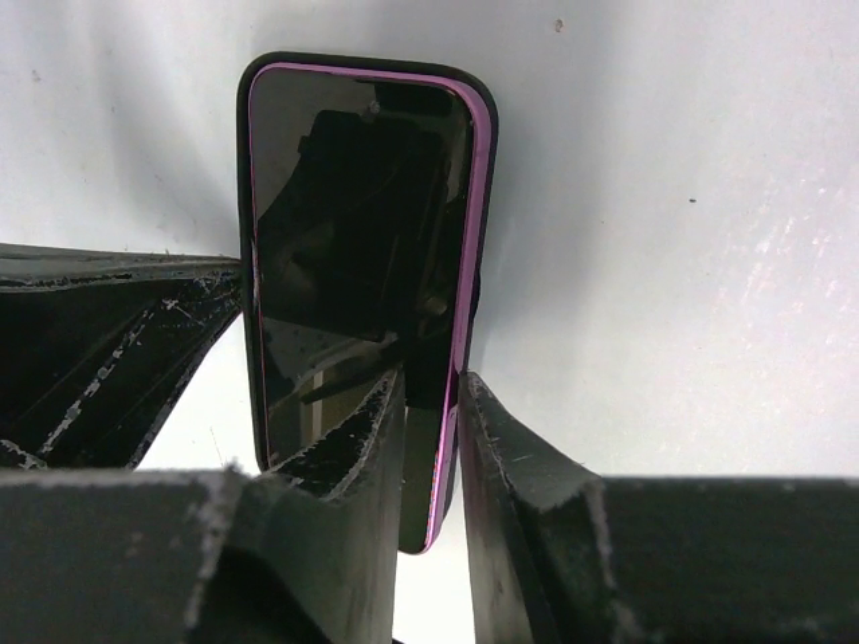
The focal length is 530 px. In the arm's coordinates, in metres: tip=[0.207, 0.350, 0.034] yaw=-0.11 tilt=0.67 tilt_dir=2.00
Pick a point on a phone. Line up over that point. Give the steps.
Phone: pixel (368, 154)
Where the gripper would land: (425, 373)
Gap right in the picture ≈ -0.015 m
Gap up in the picture ≈ 0.060 m
Picture right, in the arm's axes = (cos(yaw), sin(yaw)) = (cos(-0.11), sin(-0.11)) = (0.994, -0.110)
Picture up, in the arm's axes = (-sin(yaw), cos(yaw)) = (0.110, 0.994)
Move = gap right × picture right + gap up × picture up = -0.015 × (0.994, -0.110) + 0.060 × (0.110, 0.994) = (-0.008, 0.061) m
Goal = tip + move = (0.207, 0.350) + (-0.008, 0.061) = (0.199, 0.411) m
Distance to move = √((-0.008)² + 0.061²) = 0.062 m
Lined up before the move (within 0.02 m)? 0.062 ≥ 0.02, so no
